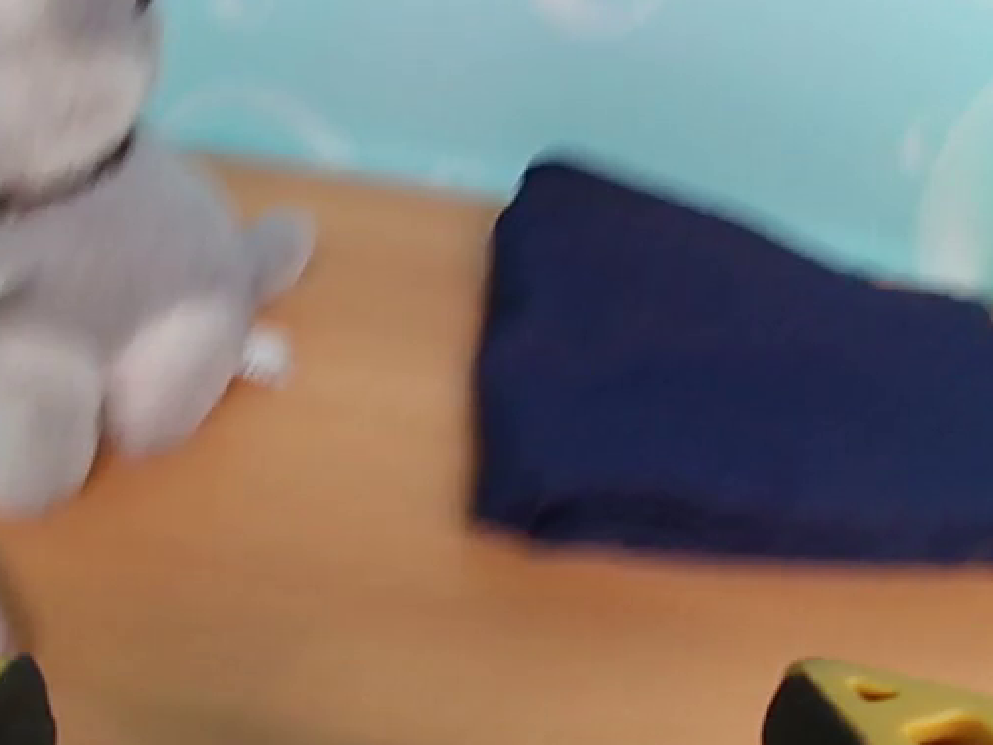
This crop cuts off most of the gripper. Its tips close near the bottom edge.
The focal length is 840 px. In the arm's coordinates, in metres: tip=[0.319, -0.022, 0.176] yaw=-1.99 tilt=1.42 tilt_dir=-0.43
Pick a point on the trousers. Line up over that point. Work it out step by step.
Trousers: pixel (762, 384)
Where the gripper would land: below the image
Gap right in the image ≈ 0.167 m
Gap up in the image ≈ 0.224 m
Image right, in the arm's axes = (cos(yaw), sin(yaw)) = (cos(-1.99), sin(-1.99)) = (-0.407, -0.913)
Image up, in the arm's axes = (-sin(yaw), cos(yaw)) = (0.913, -0.407)
Move = gap right × image right + gap up × image up = 0.167 × (-0.407, -0.913) + 0.224 × (0.913, -0.407) = (0.137, -0.244) m
New position = tip + move = (0.319, -0.022) + (0.137, -0.244) = (0.456, -0.266) m
Distance to move = √(0.137² + (-0.244)²) = 0.280 m
Lined up before moving (within 0.02 m)? 0.280 ≥ 0.02, so no
